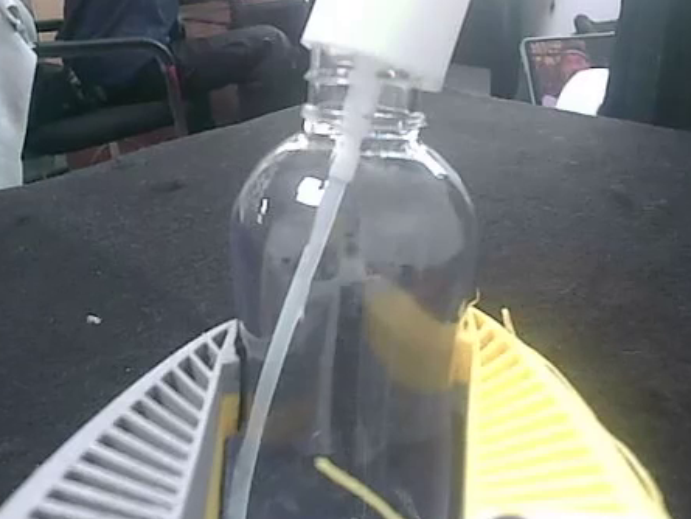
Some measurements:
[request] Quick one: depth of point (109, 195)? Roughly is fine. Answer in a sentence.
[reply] The distance between the lens and point (109, 195) is 37 centimetres.
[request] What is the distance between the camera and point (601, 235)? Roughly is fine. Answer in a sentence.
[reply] From the viewpoint of this photo, point (601, 235) is 31 centimetres away.
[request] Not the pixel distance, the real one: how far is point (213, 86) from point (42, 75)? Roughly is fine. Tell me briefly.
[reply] Straight-line distance, point (213, 86) to point (42, 75): 42 centimetres.
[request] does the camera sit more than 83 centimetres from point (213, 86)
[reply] yes
